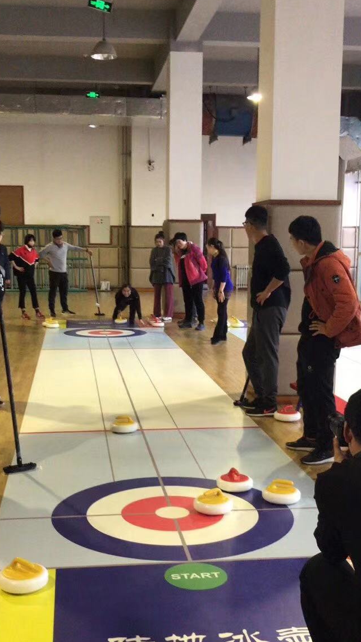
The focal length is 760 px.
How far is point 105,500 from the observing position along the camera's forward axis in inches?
182

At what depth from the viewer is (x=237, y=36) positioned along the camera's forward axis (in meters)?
13.7

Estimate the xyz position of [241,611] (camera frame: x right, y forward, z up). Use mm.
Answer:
(265, 3264, -1265)

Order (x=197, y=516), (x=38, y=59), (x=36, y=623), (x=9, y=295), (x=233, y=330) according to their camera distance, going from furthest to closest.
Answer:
(x=9, y=295), (x=38, y=59), (x=233, y=330), (x=197, y=516), (x=36, y=623)

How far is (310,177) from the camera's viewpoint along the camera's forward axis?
730cm

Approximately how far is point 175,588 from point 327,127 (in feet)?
16.6

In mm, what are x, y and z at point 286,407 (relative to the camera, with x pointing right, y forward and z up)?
(953, 6883, -780)

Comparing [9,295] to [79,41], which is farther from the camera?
[9,295]

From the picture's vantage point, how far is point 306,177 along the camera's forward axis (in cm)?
730

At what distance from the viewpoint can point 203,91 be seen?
20942 mm

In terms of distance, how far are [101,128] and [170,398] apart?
52.7ft

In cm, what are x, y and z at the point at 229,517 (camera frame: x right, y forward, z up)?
(29, 439, -114)

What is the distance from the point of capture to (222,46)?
15.8 meters

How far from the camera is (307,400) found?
18.3ft

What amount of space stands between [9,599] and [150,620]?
679 mm

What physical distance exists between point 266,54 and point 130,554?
17.2 feet

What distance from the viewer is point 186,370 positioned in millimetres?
9189

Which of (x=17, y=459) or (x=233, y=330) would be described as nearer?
(x=17, y=459)

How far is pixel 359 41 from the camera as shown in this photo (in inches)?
562

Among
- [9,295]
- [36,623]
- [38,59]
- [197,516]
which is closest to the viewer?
[36,623]

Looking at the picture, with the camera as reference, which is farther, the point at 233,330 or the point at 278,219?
the point at 233,330

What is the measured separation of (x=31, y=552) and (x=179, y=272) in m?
9.02

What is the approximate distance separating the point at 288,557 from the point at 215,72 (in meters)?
15.7
